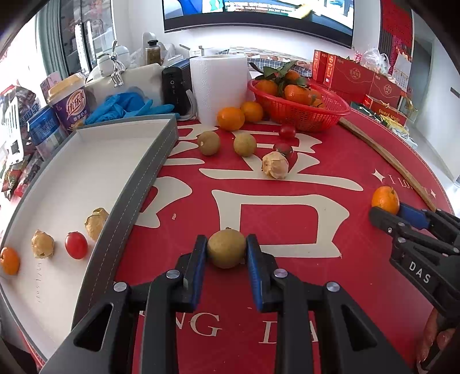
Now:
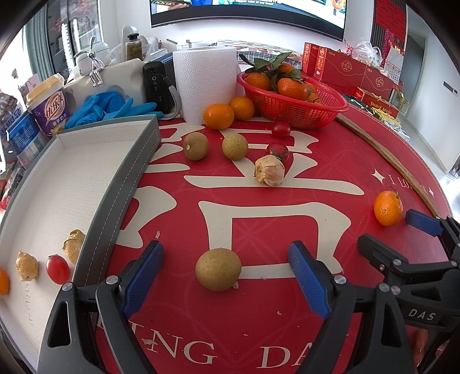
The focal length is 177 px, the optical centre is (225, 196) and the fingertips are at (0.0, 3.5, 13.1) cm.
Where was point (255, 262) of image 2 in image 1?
[260, 242]
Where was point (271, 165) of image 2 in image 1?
[276, 159]
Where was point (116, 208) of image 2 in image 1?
[137, 194]
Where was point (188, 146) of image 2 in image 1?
[202, 142]
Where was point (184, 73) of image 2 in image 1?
[200, 79]
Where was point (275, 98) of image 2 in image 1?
[282, 103]
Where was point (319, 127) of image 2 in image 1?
[322, 129]
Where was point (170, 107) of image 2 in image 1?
[186, 109]
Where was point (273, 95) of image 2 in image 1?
[280, 100]
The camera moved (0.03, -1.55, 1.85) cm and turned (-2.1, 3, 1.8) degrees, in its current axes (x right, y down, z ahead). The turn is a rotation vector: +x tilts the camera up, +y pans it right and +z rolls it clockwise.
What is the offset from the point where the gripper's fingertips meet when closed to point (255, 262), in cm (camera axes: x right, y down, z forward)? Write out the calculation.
Same point in image 1: (260, 242)
Lens distortion: too large to triangulate
Estimated depth ≈ 11.2 cm
Right of the camera ≈ 2.0 cm
Down from the camera ≈ 4.5 cm
From the fingertips = (right, down, depth) − fingertips = (2.0, 4.5, 11.2) − (0.0, 3.5, 13.1) = (2.0, 1.0, -1.9) cm
If I closed now, would that point be between the fingertips? yes
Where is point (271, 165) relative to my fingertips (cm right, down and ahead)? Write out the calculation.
Same point in image 1: (276, 159)
Lens distortion: small
Corrected for the turn = (276, 159) rotated by (2.1, -3, -1.8) degrees = (265, 151)
Shift in y = 151 − 165 = -14 px
Pixels from centre = 151 − 196 = -45 px
Depth = (focal length × move down − pixels from centre × move ahead) ÷ shift = (177 × (-1.55) − (-45) × 1.85) ÷ (-14) = (-274.35 − (-83.25)) ÷ (-14) = -191.1 ÷ (-14) = 13.7 cm
Right of the camera ≈ 3.7 cm
Down from the camera ≈ -2.5 cm
From the fingertips = (right, down, depth) − fingertips = (3.7, -2.5, 13.7) − (0.0, 3.5, 13.1) = (3.7, -6.0, 0.6) cm
If I closed now, would that point be between the fingertips? no
